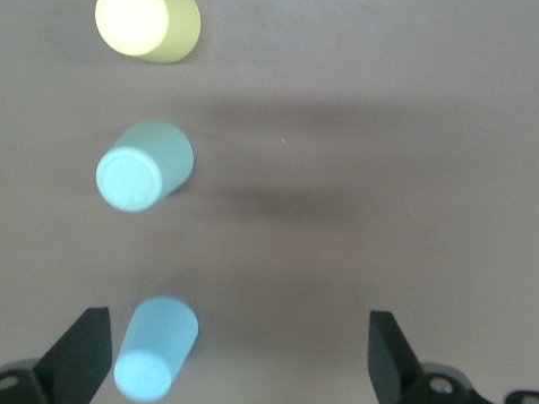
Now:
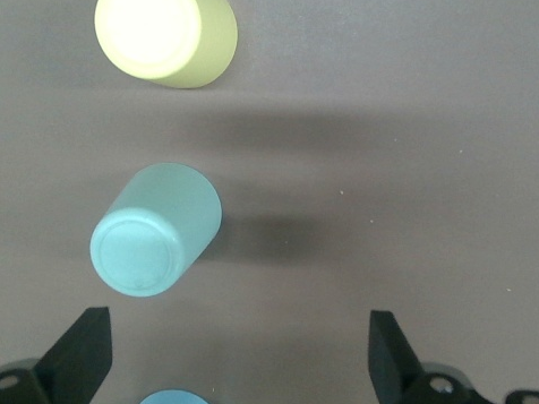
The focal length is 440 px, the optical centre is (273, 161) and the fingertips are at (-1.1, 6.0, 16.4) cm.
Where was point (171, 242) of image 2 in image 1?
[154, 172]
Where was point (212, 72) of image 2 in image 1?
[181, 51]
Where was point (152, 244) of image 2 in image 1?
[140, 173]
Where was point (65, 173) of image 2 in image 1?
[75, 128]
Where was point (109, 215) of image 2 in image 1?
[110, 152]
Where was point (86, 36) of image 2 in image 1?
[89, 25]
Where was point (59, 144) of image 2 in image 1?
[70, 106]
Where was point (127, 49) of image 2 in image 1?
[117, 34]
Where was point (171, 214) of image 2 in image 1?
[155, 154]
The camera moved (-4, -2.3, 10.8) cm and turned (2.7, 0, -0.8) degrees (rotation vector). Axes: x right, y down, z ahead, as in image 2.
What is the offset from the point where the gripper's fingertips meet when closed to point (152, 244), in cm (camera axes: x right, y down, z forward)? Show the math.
Same point in image 1: (140, 173)
Lens distortion: small
Without the rotation = (140, 173) rotated by (-2.7, 0, 0.8) degrees = (139, 192)
Shift in y = 192 - 244 = -52 px
Pixels from centre = 192 - 161 = 31 px
Depth = (focal length * move down - pixels from centre * move ahead) / shift = (440 * (-2.3) - 31 * 10.8) / (-52) = (-1012 - 334.8) / (-52) = -1346.8 / (-52) = 25.9 cm
Right of the camera = (x - centre x) * depth / focal length = (152 - 273) * 25.9 / 440 = -7.1 cm
Down from the camera = (y - centre y) * depth / focal length = (244 - 161) * 25.9 / 440 = 4.9 cm
From the fingertips = (right, down, depth) - fingertips = (-7.1, 4.9, 25.9) - (-1.1, 6.0, 16.4) = (-6.0, -1.1, 9.5) cm
If I closed now, would that point be between the fingertips? no
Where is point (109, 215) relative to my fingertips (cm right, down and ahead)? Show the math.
Same point in image 1: (110, 152)
Lens distortion: small
Without the rotation = (110, 152) rotated by (-2.7, 0, 0.8) degrees = (110, 170)
Shift in y = 170 - 215 = -45 px
Pixels from centre = 170 - 161 = 9 px
Depth = (focal length * move down - pixels from centre * move ahead) / shift = (440 * (-2.3) - 9 * 10.8) / (-45) = (-1012 - 97.2) / (-45) = -1109.2 / (-45) = 24.6 cm
Right of the camera = (x - centre x) * depth / focal length = (109 - 273) * 24.6 / 440 = -9.2 cm
Down from the camera = (y - centre y) * depth / focal length = (215 - 161) * 24.6 / 440 = 3.0 cm
From the fingertips = (right, down, depth) - fingertips = (-9.2, 3.0, 24.6) - (-1.1, 6.0, 16.4) = (-8.1, -3.0, 8.2) cm
If I closed now, would that point be between the fingertips? no
